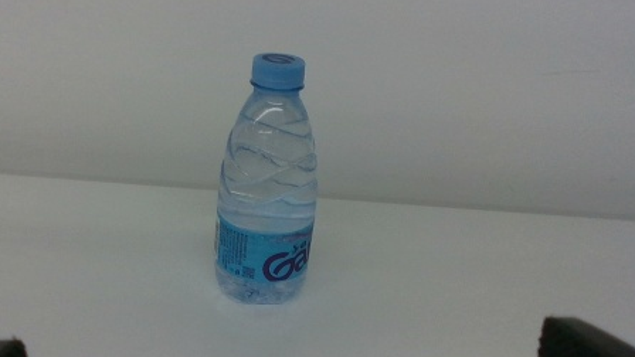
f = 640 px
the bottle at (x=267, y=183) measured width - 6.1 cm
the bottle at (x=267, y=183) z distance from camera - 38.6 cm
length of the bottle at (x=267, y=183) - 16.1 cm
